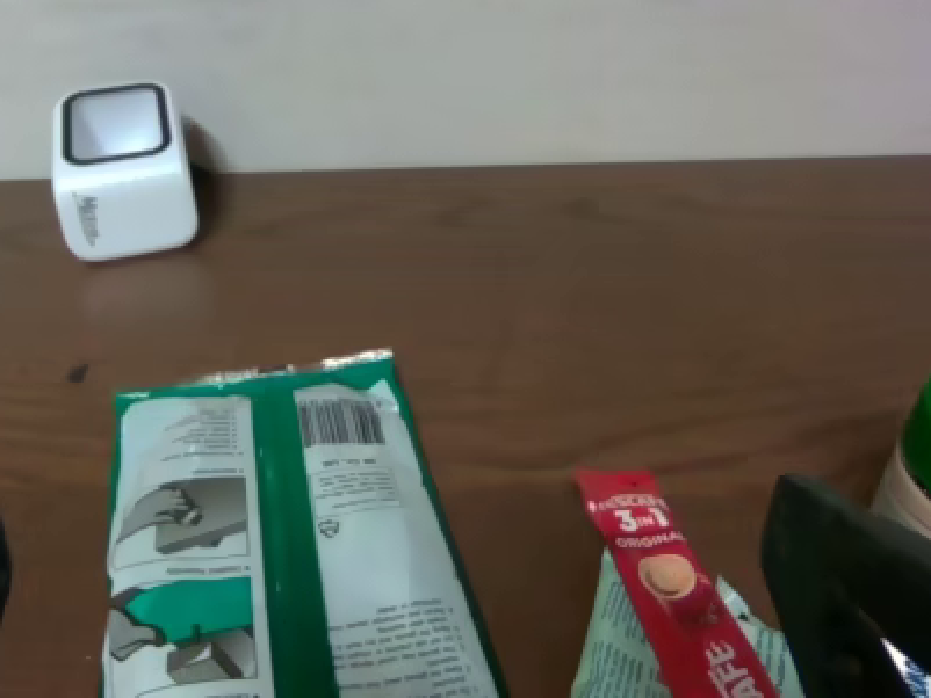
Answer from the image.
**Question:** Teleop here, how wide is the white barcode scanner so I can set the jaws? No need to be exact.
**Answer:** 86 mm

